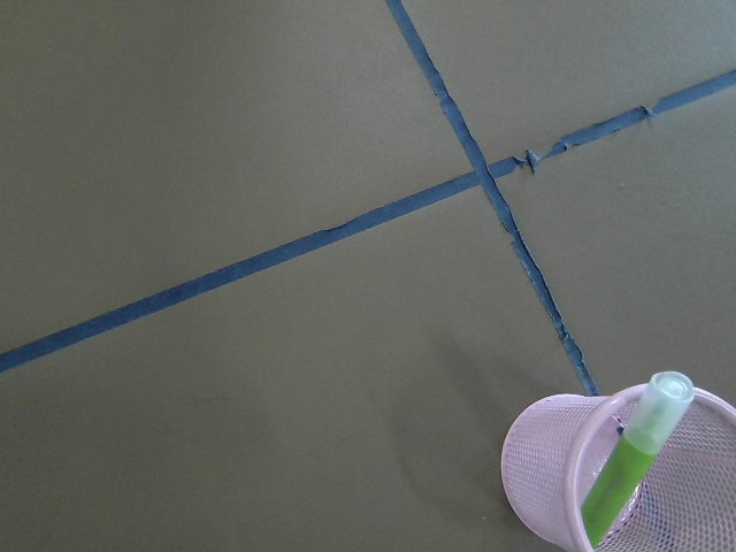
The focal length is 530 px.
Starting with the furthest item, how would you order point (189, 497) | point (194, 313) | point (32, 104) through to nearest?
point (32, 104)
point (194, 313)
point (189, 497)

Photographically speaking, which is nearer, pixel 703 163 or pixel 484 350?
pixel 484 350

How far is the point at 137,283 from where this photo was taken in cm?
31.5

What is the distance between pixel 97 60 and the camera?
1.137ft

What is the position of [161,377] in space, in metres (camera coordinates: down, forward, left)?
(0.056, 0.303, 0.117)

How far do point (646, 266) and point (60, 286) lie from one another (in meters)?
0.36

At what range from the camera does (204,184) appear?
0.33 metres

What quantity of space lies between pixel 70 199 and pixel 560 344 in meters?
0.31

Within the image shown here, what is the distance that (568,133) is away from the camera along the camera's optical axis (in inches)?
14.01

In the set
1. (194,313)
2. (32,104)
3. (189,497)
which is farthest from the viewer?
(32,104)

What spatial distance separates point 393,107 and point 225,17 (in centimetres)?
12.9

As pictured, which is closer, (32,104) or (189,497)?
(189,497)

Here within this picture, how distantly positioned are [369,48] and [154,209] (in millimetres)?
177

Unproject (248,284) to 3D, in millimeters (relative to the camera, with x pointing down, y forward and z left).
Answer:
(3, 319, 71)

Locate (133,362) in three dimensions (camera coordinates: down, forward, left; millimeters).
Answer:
(48, 304, 133)

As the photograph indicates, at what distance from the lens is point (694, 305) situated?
13.15 inches

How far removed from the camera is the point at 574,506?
208 millimetres

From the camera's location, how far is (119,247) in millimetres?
319

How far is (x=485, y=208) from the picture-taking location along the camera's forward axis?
34.0 cm

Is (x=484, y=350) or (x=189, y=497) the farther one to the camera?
(x=484, y=350)

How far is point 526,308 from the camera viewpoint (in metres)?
0.33

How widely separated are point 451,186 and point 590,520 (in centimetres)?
20.2

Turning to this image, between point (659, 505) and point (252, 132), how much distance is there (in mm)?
319
